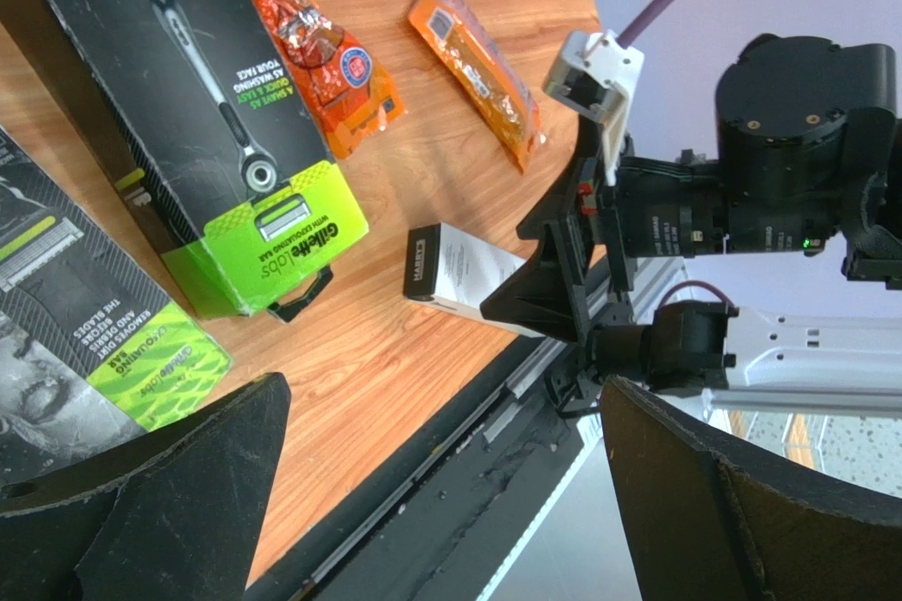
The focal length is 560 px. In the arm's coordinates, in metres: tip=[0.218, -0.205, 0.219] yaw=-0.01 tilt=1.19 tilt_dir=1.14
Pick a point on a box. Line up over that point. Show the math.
Box: pixel (164, 74)
Going straight down, the gripper lands at: (200, 386)
Gap right in the image ≈ -0.029 m
Gap up in the image ≈ 0.143 m
Image right, in the arm's axes = (cos(yaw), sin(yaw)) = (cos(-0.01), sin(-0.01)) = (1.000, -0.010)
Image up, in the arm's axes = (-sin(yaw), cos(yaw)) = (0.010, 1.000)
Move = gap right × image right + gap up × image up = -0.029 × (1.000, -0.010) + 0.143 × (0.010, 1.000) = (-0.028, 0.143) m
Target = tip + move = (0.218, -0.205) + (-0.028, 0.143) = (0.190, -0.062) m
Length of the move = √((-0.028)² + 0.143²) = 0.146 m
Lined up already (within 0.02 m)? 0.146 ≥ 0.02, so no
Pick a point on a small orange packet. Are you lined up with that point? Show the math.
Small orange packet: pixel (448, 31)
Going straight down, the gripper lands at: (200, 386)
Gap right in the image ≈ 0.189 m
Gap up in the image ≈ 0.291 m
Image right, in the arm's axes = (cos(yaw), sin(yaw)) = (cos(-0.01), sin(-0.01)) = (1.000, -0.010)
Image up, in the arm's axes = (-sin(yaw), cos(yaw)) = (0.010, 1.000)
Move = gap right × image right + gap up × image up = 0.189 × (1.000, -0.010) + 0.291 × (0.010, 1.000) = (0.192, 0.289) m
Target = tip + move = (0.218, -0.205) + (0.192, 0.289) = (0.410, 0.084) m
Length of the move = √(0.192² + 0.289²) = 0.347 m
Lined up (within 0.02 m)? 0.347 ≥ 0.02, so no
